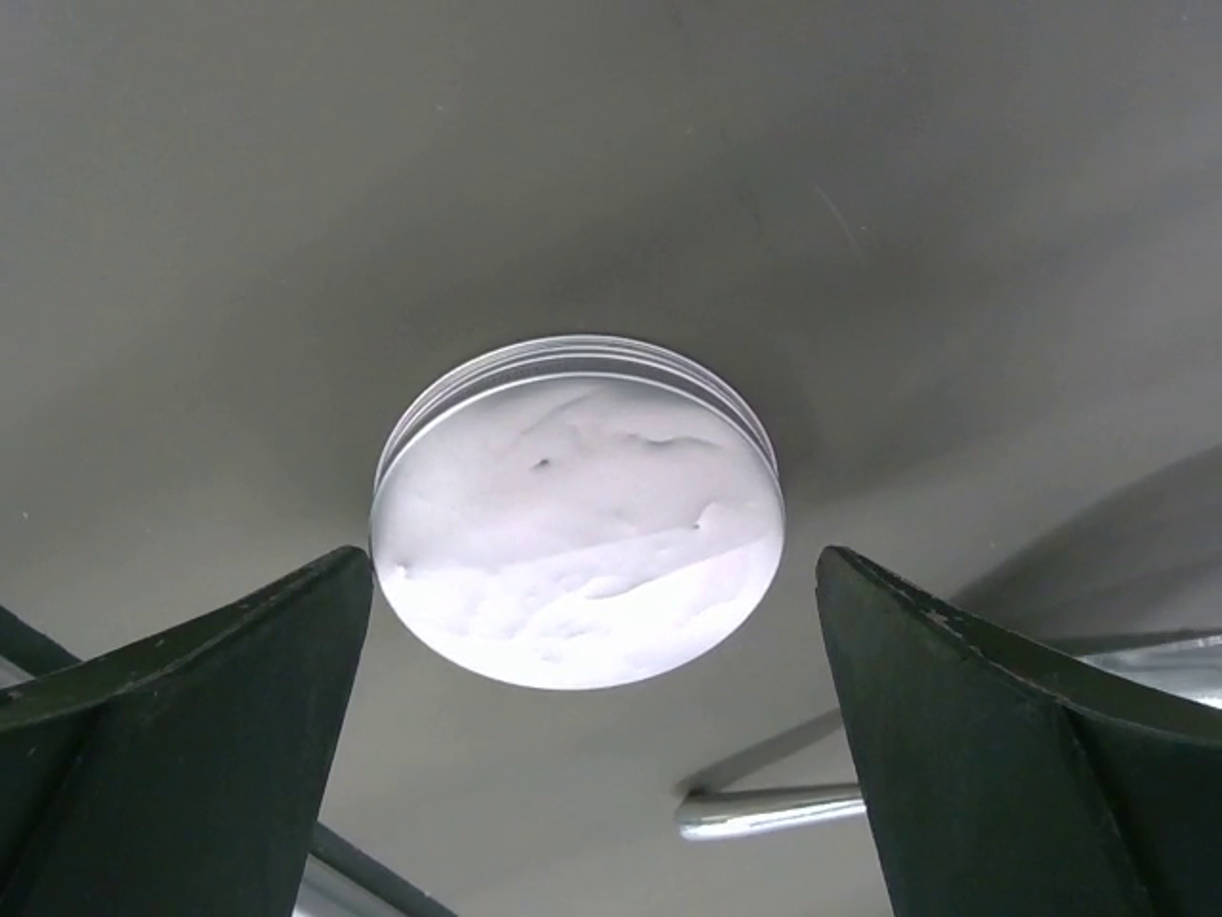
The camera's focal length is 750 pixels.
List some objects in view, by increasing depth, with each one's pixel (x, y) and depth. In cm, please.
white round container: [566, 512], 14.5 cm
silver metal rod: [1188, 665], 20.3 cm

